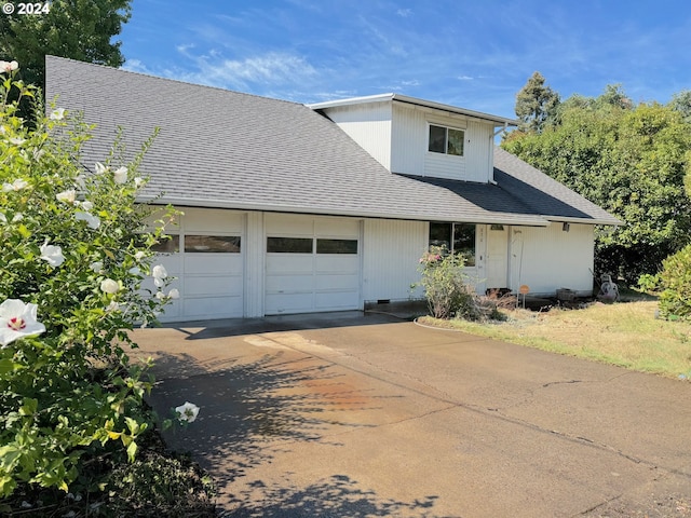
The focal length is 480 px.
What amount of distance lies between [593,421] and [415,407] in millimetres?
1810

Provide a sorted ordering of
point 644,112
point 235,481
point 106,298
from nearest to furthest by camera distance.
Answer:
1. point 106,298
2. point 235,481
3. point 644,112

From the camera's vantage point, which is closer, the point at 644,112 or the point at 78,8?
the point at 78,8

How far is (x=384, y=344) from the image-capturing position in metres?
8.42

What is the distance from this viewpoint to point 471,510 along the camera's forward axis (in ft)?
10.6

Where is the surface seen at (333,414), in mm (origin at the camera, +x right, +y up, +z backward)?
(-128, -1607, -4980)

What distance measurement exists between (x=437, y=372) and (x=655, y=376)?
9.92 ft

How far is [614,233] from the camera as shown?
1909 cm

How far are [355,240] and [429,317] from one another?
2791 millimetres

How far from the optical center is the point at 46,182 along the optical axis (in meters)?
2.41

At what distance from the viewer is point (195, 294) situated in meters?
10.1

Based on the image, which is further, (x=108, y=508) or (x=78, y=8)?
(x=78, y=8)

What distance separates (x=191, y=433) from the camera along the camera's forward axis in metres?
4.37

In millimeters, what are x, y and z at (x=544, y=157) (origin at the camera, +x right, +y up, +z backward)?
(9068, 4645, -22016)

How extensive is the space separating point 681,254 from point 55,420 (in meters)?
8.92

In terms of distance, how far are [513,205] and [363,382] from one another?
10376 millimetres

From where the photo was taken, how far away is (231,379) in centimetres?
612

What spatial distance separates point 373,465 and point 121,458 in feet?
6.10

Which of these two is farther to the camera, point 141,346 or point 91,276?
point 141,346

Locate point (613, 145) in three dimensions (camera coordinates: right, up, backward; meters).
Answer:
(11.66, 4.95, -21.02)

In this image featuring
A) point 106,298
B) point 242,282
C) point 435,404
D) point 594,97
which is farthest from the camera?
point 594,97

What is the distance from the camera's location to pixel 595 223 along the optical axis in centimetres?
1658

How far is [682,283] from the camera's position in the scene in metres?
7.30
